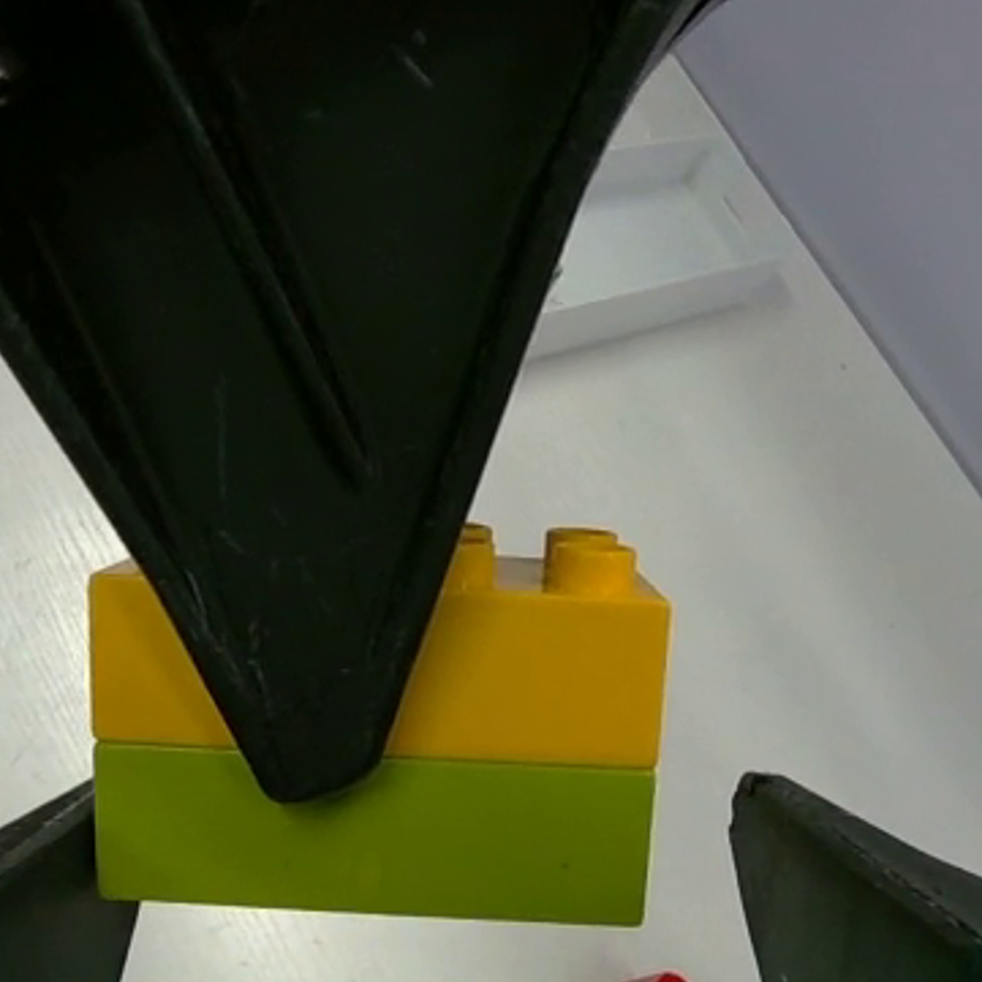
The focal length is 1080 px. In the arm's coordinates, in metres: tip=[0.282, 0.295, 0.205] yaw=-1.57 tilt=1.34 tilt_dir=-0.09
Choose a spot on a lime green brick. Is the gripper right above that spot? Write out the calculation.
Lime green brick: pixel (433, 839)
Spot straight below the gripper: (434, 795)
Error right in the image ≈ -0.009 m
Error up in the image ≈ -0.014 m
Image right, in the arm's axes = (cos(yaw), sin(yaw)) = (cos(-1.57), sin(-1.57)) = (0.001, -1.000)
Image up, in the arm's axes = (-sin(yaw), cos(yaw)) = (1.000, 0.001)
Move = error right · image right + error up · image up = -0.009 · (0.001, -1.000) + (-0.014) · (1.000, 0.001) = (-0.014, 0.009) m
New position = tip + move = (0.282, 0.295) + (-0.014, 0.009) = (0.268, 0.304) m
Length of the move = √((-0.014)² + 0.009²) = 0.017 m
Lined up (within 0.02 m)? 0.017 < 0.02, so yes
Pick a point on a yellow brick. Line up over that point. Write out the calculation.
Yellow brick: pixel (542, 656)
Spot straight below the gripper: (434, 795)
Error right in the image ≈ -0.003 m
Error up in the image ≈ 0.003 m
Image right, in the arm's axes = (cos(yaw), sin(yaw)) = (cos(-1.57), sin(-1.57)) = (0.001, -1.000)
Image up, in the arm's axes = (-sin(yaw), cos(yaw)) = (1.000, 0.001)
Move = error right · image right + error up · image up = -0.003 · (0.001, -1.000) + 0.003 · (1.000, 0.001) = (0.003, 0.003) m
New position = tip + move = (0.282, 0.295) + (0.003, 0.003) = (0.285, 0.298) m
Length of the move = √(0.003² + 0.003²) = 0.004 m
Lined up before the move (within 0.02 m)? 0.004 < 0.02, so yes
